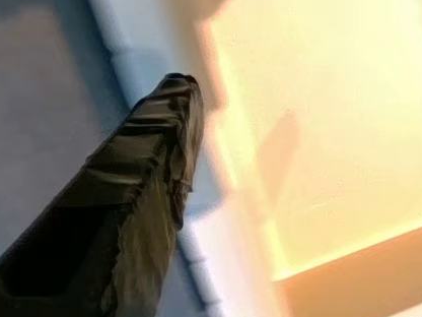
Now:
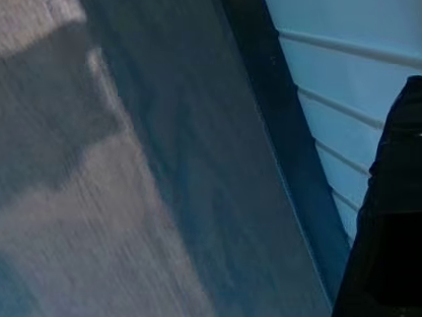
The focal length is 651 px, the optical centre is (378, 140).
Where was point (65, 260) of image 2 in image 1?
out of view
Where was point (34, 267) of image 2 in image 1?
out of view
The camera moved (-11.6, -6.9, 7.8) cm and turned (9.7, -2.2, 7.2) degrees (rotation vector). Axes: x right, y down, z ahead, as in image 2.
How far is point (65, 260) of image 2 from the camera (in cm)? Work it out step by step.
Match in image 1: out of view, so can't triangulate
Estimated depth ≈ 47.5 cm
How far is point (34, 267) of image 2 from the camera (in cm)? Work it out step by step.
Match in image 1: out of view, so can't triangulate
Estimated depth ≈ 46.7 cm
